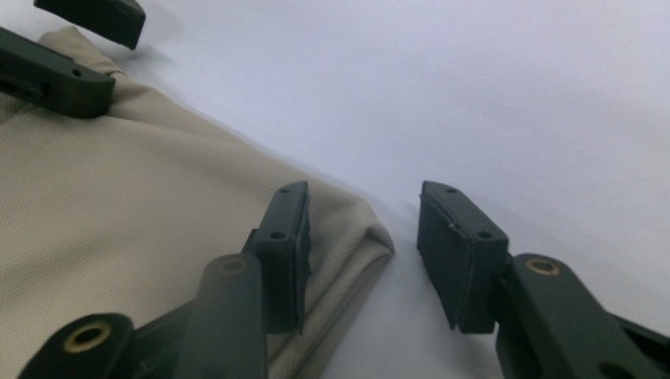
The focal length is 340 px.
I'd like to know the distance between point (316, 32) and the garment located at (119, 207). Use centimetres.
11.5 centimetres
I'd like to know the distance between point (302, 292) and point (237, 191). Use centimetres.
4.4 centimetres
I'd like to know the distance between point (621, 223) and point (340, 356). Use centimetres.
9.5 centimetres
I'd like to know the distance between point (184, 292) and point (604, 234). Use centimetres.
12.6 centimetres
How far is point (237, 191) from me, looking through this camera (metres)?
0.109 metres
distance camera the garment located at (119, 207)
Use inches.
4.4 inches
